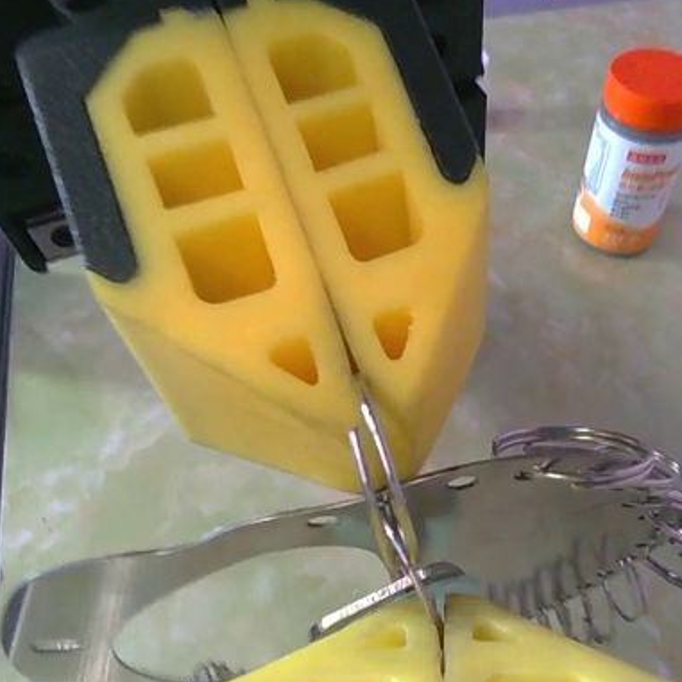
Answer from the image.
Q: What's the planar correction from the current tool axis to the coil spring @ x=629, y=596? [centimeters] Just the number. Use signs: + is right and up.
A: (8.5, -14.6)
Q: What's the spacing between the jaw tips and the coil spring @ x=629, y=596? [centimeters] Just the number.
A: 23.3
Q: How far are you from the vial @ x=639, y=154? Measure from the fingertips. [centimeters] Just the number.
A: 33.0
